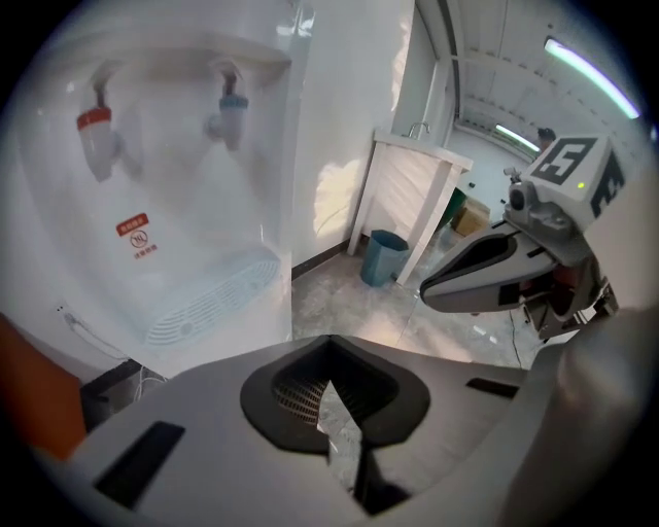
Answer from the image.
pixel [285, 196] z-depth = 21 cm
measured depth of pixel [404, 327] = 71 cm
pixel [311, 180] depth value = 58 cm
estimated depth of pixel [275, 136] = 15 cm
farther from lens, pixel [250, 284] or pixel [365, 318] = pixel [365, 318]
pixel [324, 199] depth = 70 cm
